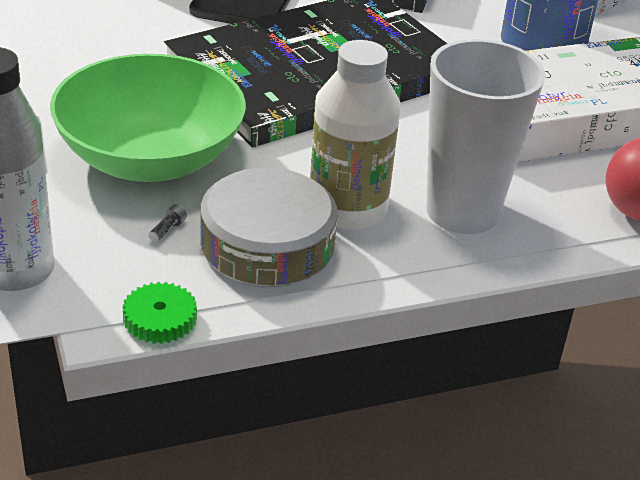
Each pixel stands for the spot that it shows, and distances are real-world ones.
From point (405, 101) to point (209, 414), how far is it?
3.157ft

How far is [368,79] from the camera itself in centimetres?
72.5

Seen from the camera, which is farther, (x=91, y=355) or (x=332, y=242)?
(x=332, y=242)

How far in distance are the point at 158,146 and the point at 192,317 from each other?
184 millimetres

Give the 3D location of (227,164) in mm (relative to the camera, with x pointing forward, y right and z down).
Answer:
(830, -64, -52)

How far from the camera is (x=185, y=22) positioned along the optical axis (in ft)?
3.227

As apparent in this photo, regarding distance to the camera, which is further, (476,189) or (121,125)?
(121,125)

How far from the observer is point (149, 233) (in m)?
0.753

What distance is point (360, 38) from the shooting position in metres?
0.946

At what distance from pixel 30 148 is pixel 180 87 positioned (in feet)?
0.699

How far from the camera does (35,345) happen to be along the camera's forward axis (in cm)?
157.8

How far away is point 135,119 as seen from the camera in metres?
0.855

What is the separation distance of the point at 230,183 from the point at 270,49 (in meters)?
0.204

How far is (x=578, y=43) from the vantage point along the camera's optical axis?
0.953 metres

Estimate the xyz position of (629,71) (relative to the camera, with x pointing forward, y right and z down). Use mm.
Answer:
(900, 233, -127)

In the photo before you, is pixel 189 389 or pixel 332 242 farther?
pixel 189 389

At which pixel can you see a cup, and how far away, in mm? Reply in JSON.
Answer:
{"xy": [477, 129], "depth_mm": 726}

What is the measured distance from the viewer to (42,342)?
5.180 ft

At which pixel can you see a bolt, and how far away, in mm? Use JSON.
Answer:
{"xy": [168, 222], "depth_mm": 761}
